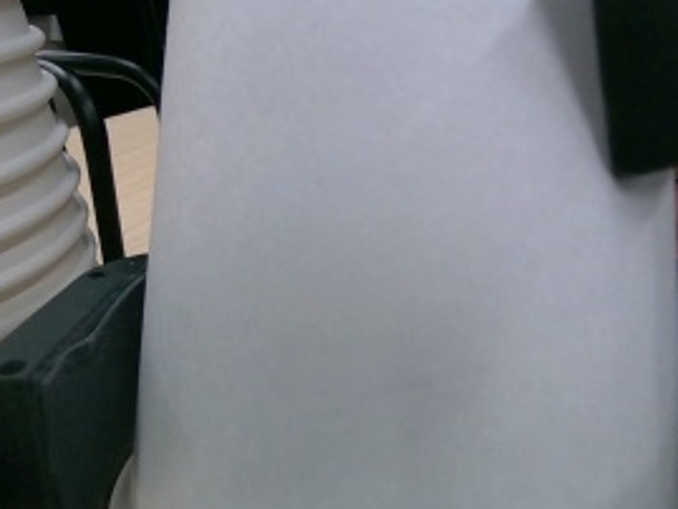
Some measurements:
point column 21, row 414 z distance from camera (inches) = 2.4
point column 56, row 391 camera depth (inches) = 2.5
point column 291, row 298 z-depth (inches) = 2.4
distance camera to point column 99, row 490 (inches) = 2.8
point column 407, row 202 distance from lens (inches) = 2.2
point column 601, row 235 depth from viewpoint (inches) = 2.4
